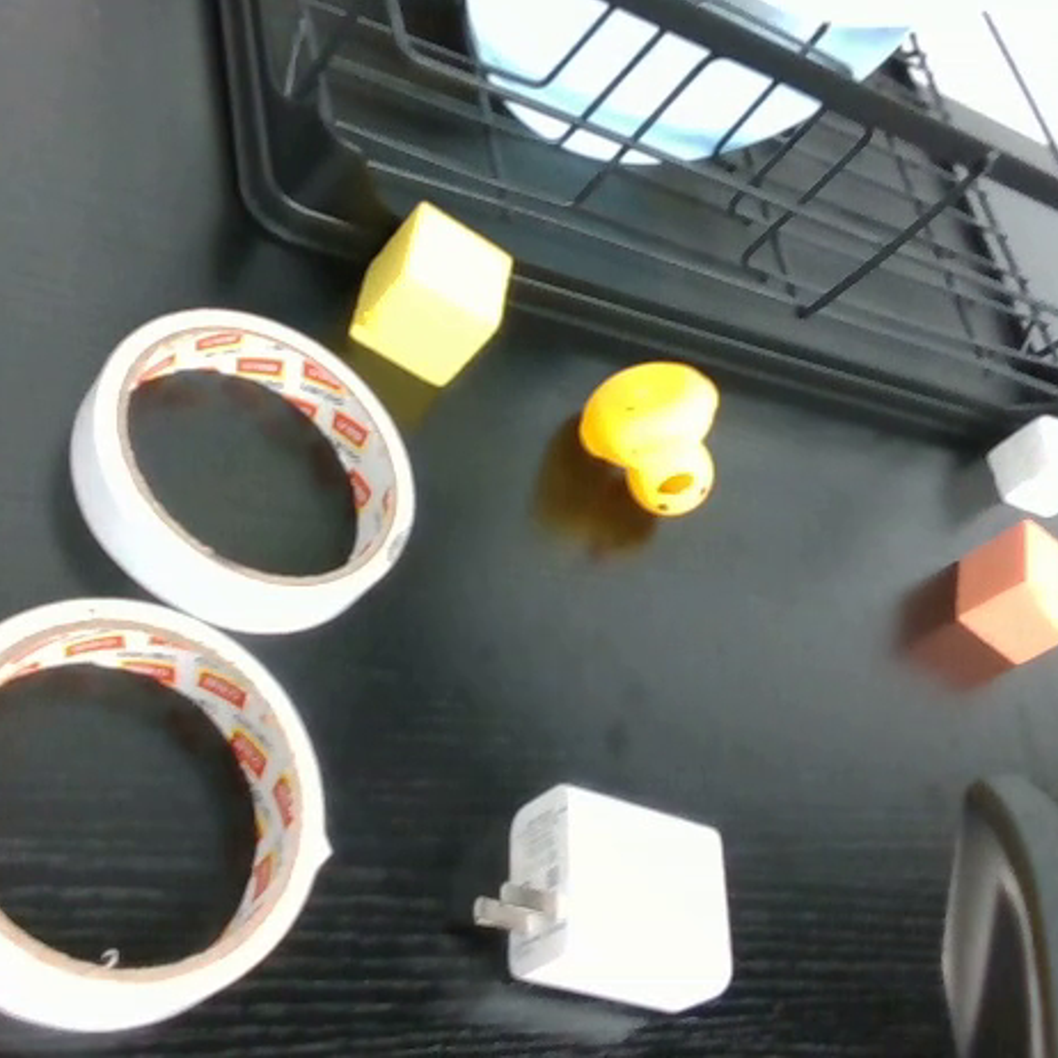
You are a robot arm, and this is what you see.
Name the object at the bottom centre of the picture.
a white plug-in charger
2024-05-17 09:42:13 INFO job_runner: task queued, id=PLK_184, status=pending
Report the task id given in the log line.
The task id is PLK_184.
Tell me the width of the white charger at (619,898) in the real world. Roughly is fine.
Somewhere near 62 millimetres.
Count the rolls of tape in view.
two rolls
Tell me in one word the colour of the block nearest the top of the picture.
Yellow
Along the viewing direction, how far away is the white charger at (619,898)? Roughly is fine.
Around 362 millimetres.
